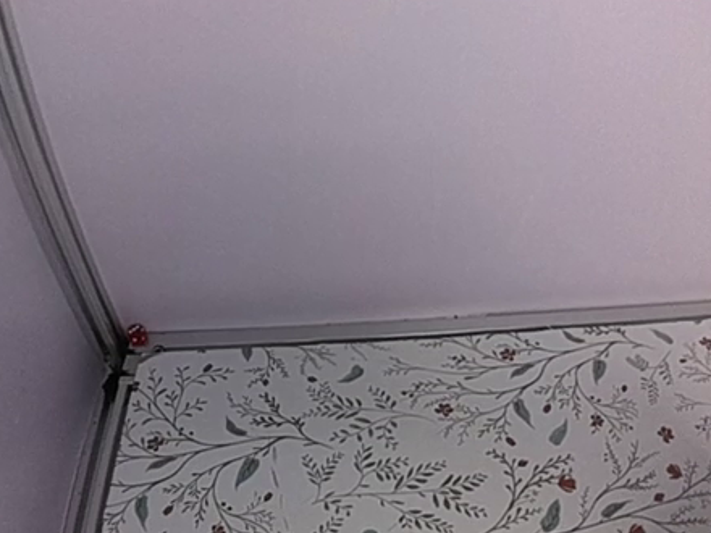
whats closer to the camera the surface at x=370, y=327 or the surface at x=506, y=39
The surface at x=506, y=39
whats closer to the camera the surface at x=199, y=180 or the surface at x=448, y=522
The surface at x=448, y=522
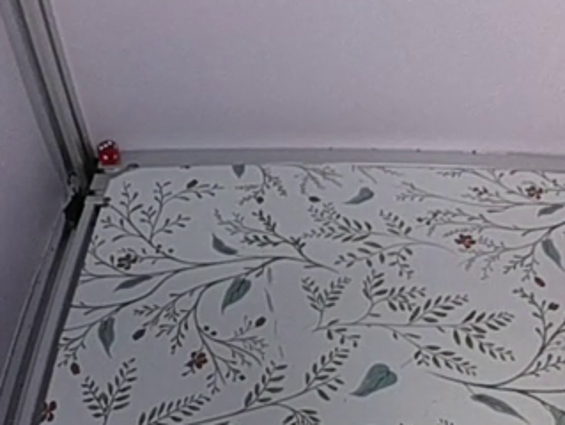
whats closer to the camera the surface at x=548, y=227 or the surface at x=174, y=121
The surface at x=548, y=227
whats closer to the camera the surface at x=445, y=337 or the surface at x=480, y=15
The surface at x=445, y=337
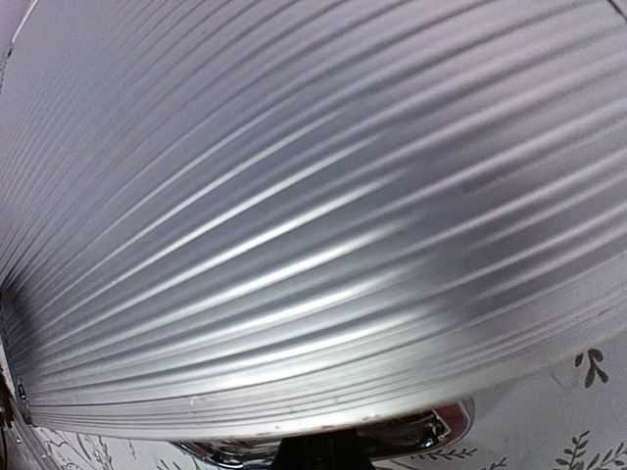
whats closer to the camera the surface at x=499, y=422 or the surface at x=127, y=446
The surface at x=499, y=422
